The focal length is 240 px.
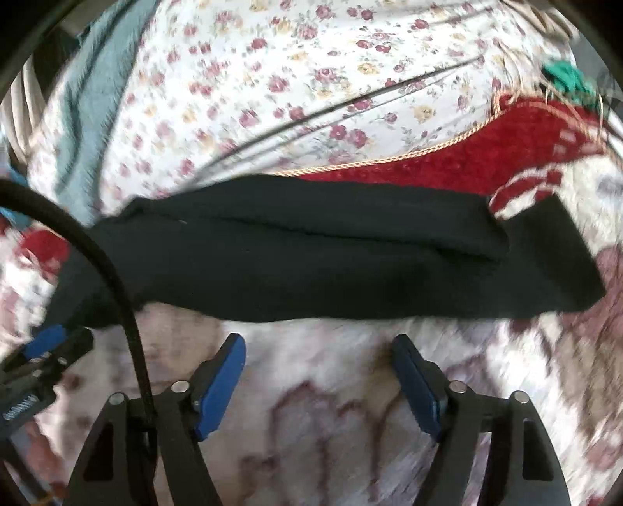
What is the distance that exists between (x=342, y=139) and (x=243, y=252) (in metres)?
0.20

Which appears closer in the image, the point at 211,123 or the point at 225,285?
the point at 225,285

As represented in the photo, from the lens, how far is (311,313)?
13.5cm

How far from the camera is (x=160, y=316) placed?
0.14 meters

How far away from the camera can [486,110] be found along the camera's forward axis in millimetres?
205

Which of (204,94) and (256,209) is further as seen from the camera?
(204,94)

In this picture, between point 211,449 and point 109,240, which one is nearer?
point 211,449

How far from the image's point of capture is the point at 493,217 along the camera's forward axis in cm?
15.0

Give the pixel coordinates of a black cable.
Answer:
[117,296]

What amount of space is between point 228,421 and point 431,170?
1.014 feet

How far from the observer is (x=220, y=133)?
0.27m

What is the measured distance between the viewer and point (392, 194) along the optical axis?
0.19m

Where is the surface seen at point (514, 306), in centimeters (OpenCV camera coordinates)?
(13.3, 2.1, 11.4)

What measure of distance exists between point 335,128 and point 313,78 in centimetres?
8.1

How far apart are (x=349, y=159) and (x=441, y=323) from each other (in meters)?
0.24

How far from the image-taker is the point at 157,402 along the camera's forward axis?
0.06 meters

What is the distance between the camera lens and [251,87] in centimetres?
24.5

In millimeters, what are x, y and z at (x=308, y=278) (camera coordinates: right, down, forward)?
(-3, 3, 146)
